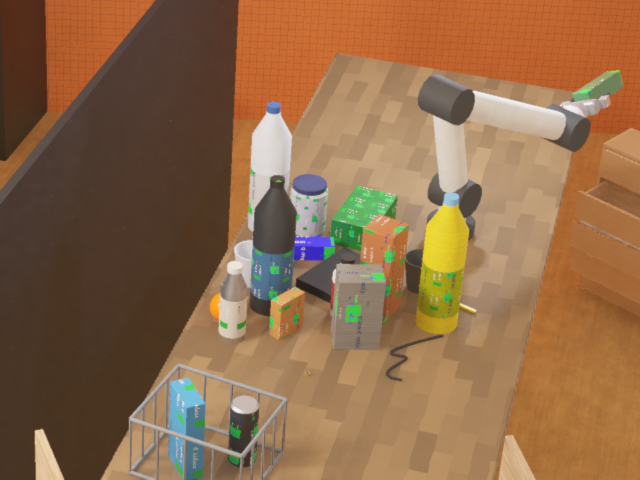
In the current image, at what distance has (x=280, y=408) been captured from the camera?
3155 mm

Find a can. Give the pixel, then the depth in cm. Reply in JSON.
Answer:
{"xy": [243, 428], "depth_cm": 315.5}

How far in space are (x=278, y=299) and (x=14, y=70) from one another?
2655 millimetres

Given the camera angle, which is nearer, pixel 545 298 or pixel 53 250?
pixel 53 250

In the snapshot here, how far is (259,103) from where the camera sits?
20.774 ft

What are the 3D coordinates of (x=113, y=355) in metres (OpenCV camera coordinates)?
(-0.497, 0.278, 4.149)

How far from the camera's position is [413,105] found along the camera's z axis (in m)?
4.503

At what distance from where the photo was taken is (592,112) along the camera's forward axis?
4.108 meters

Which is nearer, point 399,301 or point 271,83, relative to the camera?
point 399,301

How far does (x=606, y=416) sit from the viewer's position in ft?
16.305

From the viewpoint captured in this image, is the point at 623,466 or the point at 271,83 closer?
the point at 623,466

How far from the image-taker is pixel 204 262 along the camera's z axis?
4904mm

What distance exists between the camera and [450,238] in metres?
3.498

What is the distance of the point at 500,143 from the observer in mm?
4356

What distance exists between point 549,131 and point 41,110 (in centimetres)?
278.6

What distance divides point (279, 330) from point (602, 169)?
6.649 feet

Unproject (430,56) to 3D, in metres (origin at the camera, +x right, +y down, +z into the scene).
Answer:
(0.401, -0.667, 6.259)

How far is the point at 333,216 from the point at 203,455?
99.2cm
